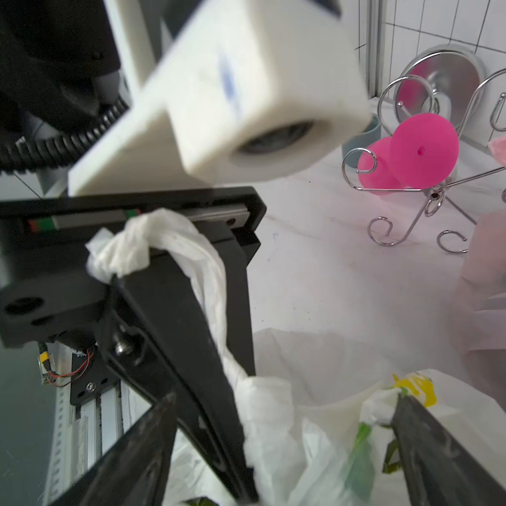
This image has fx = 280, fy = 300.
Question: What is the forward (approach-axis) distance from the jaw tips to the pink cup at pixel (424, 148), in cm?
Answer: Approx. 27.5 centimeters

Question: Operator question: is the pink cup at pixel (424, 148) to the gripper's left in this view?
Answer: No

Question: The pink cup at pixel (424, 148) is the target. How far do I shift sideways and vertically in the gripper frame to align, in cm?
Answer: 15.8 centimeters right and 4.3 centimeters up

